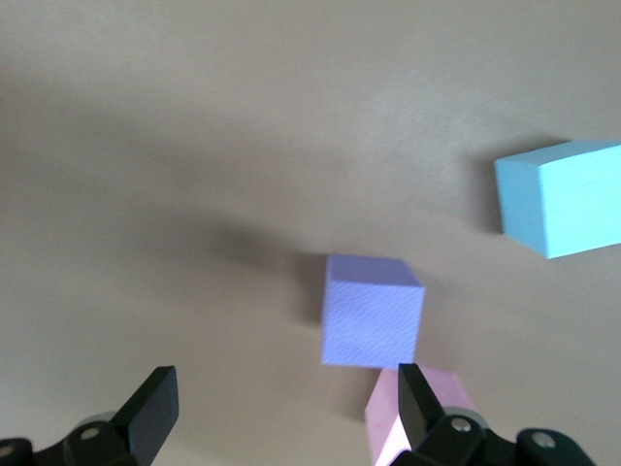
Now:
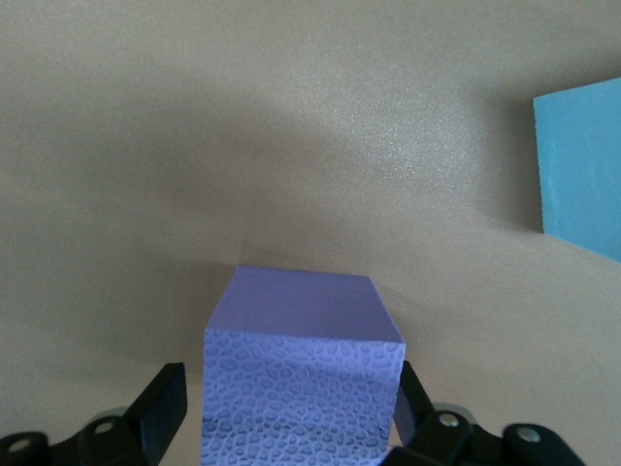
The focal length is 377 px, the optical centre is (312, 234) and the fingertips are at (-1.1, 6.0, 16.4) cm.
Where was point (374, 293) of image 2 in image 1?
[407, 267]
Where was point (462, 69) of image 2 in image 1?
[454, 145]
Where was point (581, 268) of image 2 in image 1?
[528, 255]
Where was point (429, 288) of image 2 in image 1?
[439, 266]
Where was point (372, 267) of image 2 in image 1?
[405, 254]
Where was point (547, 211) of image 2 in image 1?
[505, 221]
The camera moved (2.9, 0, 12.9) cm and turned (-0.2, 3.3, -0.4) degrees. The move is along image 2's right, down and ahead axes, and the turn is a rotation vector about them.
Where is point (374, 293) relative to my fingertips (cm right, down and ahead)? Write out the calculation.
In image 1: (407, 267)
Lens distortion: small
Without the rotation = (407, 267) rotated by (0.2, -3.3, 0.4) degrees = (384, 266)
Disparity in y = 266 − 293 = -27 px
Pixels from centre = 266 − 234 = 32 px
Depth = (focal length × move down − pixels from centre × move ahead) / disparity = (377 × 0 − 32 × 12.9) / (-27) = (0 − 412.8) / (-27) = -412.8 / (-27) = 15.3 cm
Right of the camera = (x − centre x) × depth / focal length = (374 − 312) × 15.3 / 377 = 2.5 cm
Down from the camera = (y − centre y) × depth / focal length = (293 − 234) × 15.3 / 377 = 2.4 cm
Offset = (right, down, depth) − fingertips = (2.5, 2.4, 15.3) − (-1.1, 6.0, 16.4) = (3.6, -3.6, -1.1) cm
If I closed now, would that point be between the fingertips? no
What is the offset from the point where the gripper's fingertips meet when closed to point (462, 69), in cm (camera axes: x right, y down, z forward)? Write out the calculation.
In image 1: (454, 145)
Lens distortion: small
Without the rotation = (454, 145) rotated by (0.2, -3.3, 0.4) degrees = (430, 146)
Disparity in y = 146 − 69 = 77 px
Pixels from centre = 146 − 234 = -88 px
Depth = (focal length × move down − pixels from centre × move ahead) / disparity = (377 × 0 − (-88) × 12.9) / 77 = (0 − (-1135.2)) / 77 = 1135.2 / 77 = 14.7 cm
Right of the camera = (x − centre x) × depth / focal length = (462 − 312) × 14.7 / 377 = 5.8 cm
Down from the camera = (y − centre y) × depth / focal length = (69 − 234) × 14.7 / 377 = -6.4 cm
Offset = (right, down, depth) − fingertips = (5.8, -6.4, 14.7) − (-1.1, 6.0, 16.4) = (6.9, -12.4, -1.7) cm
If I closed now, would that point be between the fingertips? no
